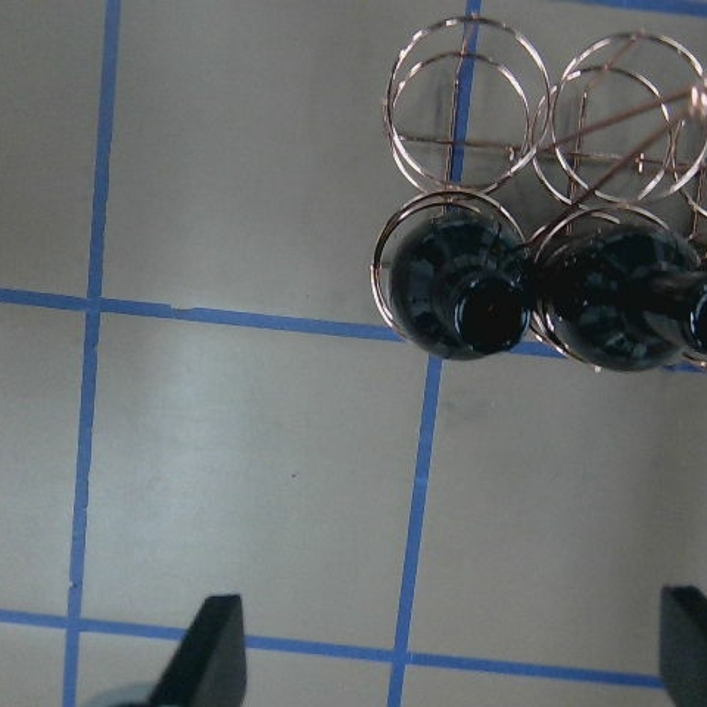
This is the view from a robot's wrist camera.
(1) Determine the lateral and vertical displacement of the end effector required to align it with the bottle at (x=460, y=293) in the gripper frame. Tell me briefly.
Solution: Roughly 9 mm right and 72 mm up.
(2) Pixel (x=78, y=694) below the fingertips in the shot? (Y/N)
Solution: Y.
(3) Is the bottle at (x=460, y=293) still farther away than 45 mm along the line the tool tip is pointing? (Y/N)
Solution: Y
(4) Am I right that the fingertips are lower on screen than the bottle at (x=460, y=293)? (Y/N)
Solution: Y.
